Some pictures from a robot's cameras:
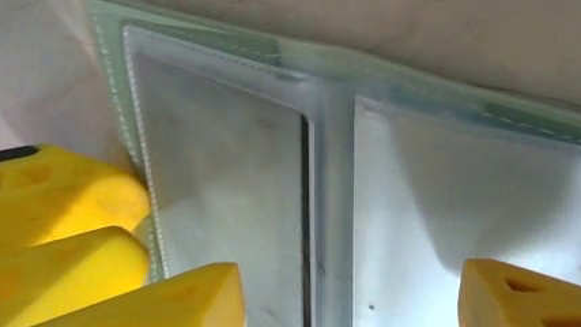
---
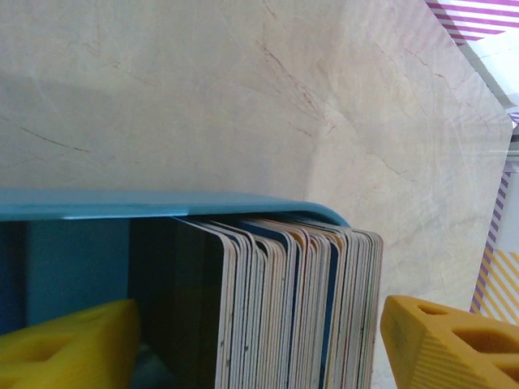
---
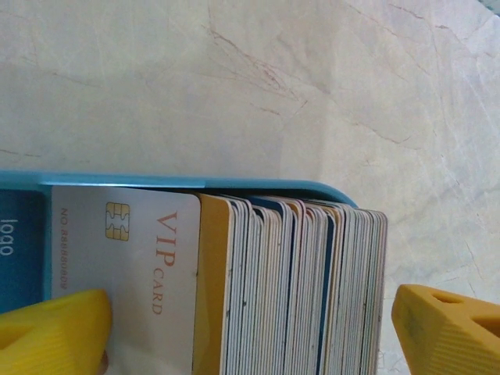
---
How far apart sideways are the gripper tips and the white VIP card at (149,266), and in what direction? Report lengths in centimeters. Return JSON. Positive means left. {"left_cm": 2.6}
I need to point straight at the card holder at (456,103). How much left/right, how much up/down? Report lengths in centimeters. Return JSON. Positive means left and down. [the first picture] {"left_cm": -1.7, "down_cm": -3.2}
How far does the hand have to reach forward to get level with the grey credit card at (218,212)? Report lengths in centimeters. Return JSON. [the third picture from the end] {"result_cm": 3.7}
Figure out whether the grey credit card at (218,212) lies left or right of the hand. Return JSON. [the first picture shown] {"result": "left"}
